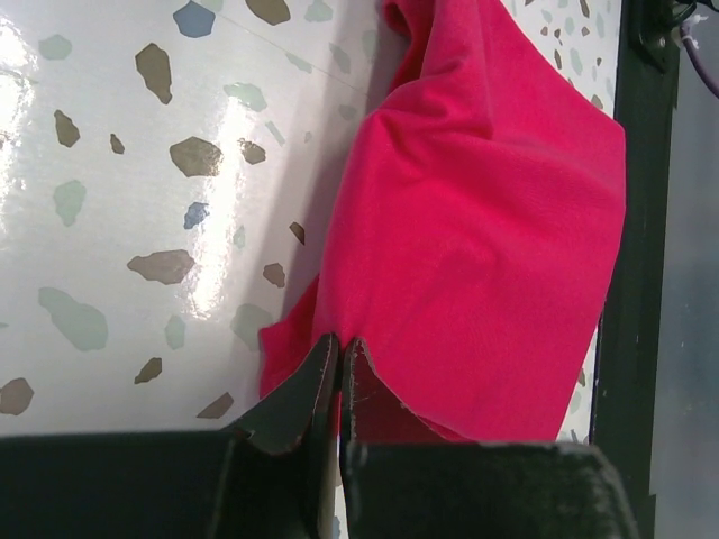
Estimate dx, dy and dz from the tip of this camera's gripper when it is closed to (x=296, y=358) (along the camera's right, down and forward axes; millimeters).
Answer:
(-19, 9, 21)

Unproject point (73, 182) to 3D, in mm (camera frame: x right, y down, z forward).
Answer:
(-90, -28, 133)

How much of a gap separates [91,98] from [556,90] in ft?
0.79

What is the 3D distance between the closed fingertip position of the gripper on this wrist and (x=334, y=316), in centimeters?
1.0

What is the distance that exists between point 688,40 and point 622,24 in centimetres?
14.5

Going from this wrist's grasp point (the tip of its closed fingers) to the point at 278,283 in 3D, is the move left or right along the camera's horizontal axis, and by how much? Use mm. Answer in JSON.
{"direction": "left", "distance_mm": 27}

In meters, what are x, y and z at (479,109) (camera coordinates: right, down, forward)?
(0.044, -0.064, 0.171)

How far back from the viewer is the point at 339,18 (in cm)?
19.5

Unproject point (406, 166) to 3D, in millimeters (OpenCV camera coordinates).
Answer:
(16, -42, 174)

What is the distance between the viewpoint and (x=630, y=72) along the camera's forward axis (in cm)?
38.4

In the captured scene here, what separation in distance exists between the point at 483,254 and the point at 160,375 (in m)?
0.14

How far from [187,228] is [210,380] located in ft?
0.18

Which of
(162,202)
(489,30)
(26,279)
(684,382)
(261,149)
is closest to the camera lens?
(26,279)

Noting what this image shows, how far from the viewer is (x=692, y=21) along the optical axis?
47.1cm

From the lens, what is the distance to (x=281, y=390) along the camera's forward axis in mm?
96

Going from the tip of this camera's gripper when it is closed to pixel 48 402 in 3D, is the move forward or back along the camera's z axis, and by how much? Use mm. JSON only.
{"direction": "back", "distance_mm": 20}

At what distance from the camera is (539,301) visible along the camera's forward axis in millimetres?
231

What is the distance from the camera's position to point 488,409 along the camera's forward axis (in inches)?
8.57

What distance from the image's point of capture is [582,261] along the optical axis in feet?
0.82

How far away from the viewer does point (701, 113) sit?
0.50 m

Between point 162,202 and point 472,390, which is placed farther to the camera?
point 472,390

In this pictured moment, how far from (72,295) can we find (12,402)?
33 millimetres

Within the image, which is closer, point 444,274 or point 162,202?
point 162,202

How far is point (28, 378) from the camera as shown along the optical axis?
0.413 ft

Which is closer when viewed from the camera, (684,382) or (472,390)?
(472,390)

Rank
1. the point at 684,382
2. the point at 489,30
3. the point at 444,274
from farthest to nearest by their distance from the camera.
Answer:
1. the point at 684,382
2. the point at 489,30
3. the point at 444,274

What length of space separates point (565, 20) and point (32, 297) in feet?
1.21
